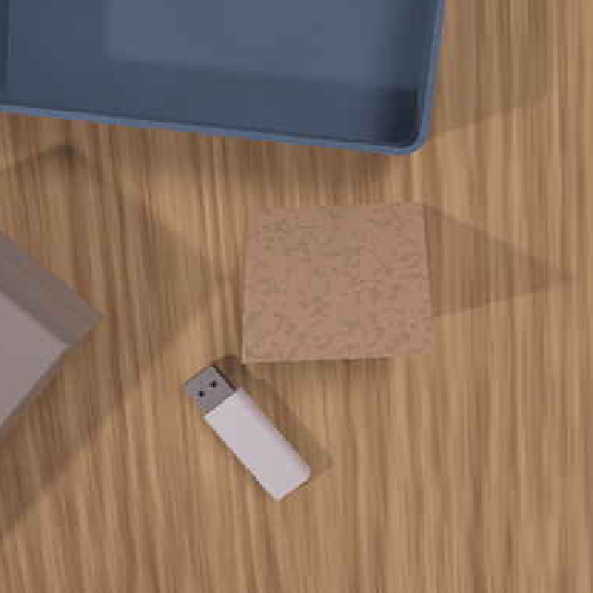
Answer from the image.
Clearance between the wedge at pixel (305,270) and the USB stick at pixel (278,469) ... 1.8 cm
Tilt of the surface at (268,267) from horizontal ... 44°
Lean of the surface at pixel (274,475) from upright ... 90°
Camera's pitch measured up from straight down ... 14°
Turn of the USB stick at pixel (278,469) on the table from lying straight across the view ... 51°
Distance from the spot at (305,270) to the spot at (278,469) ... 6.9 cm
